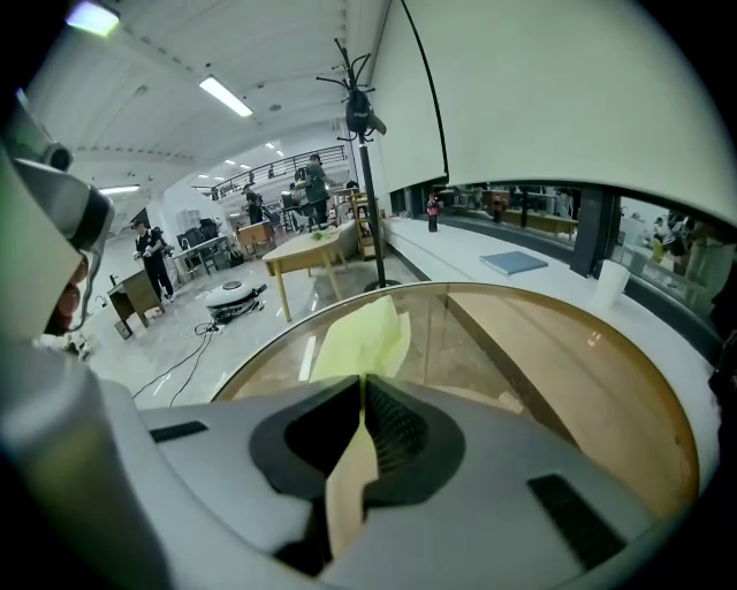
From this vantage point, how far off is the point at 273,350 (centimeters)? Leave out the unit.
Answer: 25
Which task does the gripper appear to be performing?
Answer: Handling a pale yellow sheet or cloth.
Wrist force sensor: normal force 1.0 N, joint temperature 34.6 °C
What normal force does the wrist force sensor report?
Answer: 1.0 N
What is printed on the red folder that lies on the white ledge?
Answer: The flat item on the ledge is blue, not red.
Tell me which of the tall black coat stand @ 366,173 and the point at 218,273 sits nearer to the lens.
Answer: tall black coat stand @ 366,173
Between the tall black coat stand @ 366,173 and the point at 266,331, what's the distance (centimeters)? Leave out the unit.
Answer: 121
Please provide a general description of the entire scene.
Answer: The photo shows a wide, bright indoor workspace viewed from above a gripper, with a round transparent surface directly ahead. Wooden furniture, several people and various pieces of equipment occupy the room beyond. A long white ledge runs beneath windows on the right.
